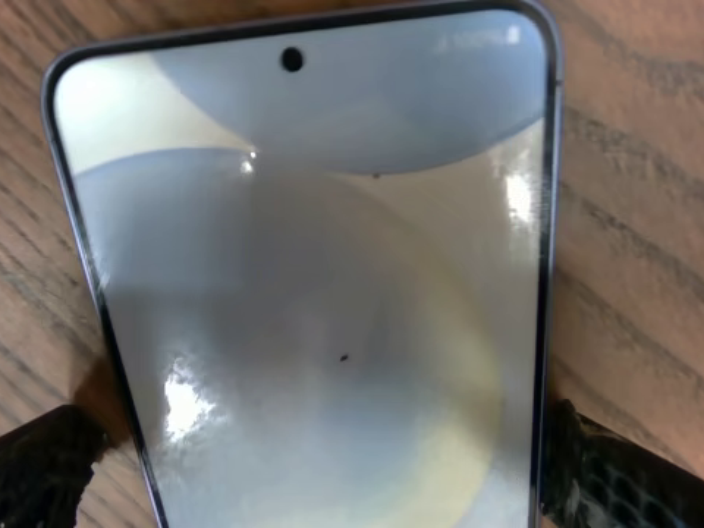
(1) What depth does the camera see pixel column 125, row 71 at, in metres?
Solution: 0.073 m
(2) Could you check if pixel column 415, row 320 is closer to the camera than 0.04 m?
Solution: no
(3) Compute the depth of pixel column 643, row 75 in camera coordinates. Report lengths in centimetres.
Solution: 8.1 cm
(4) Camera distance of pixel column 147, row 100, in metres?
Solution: 0.074 m
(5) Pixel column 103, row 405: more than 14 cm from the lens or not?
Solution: no
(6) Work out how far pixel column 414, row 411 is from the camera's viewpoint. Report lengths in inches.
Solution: 3.6 in
